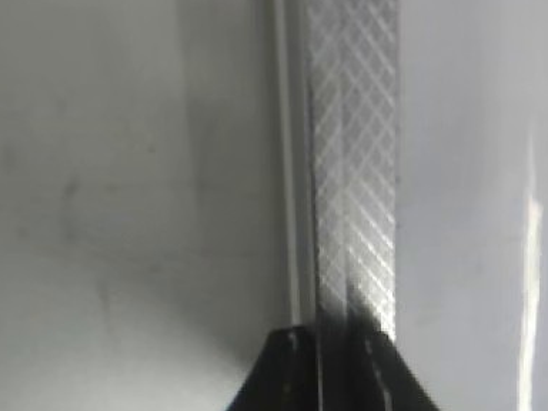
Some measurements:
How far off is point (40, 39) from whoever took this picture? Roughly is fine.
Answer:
4 inches
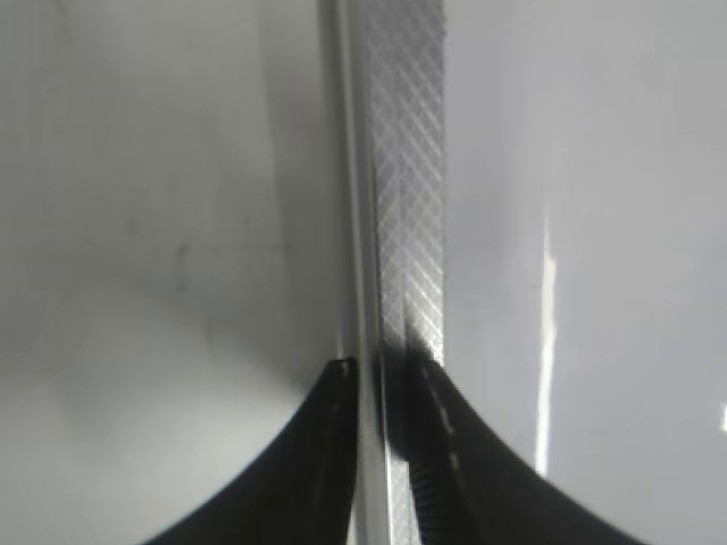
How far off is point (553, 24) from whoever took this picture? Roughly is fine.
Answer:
4 inches
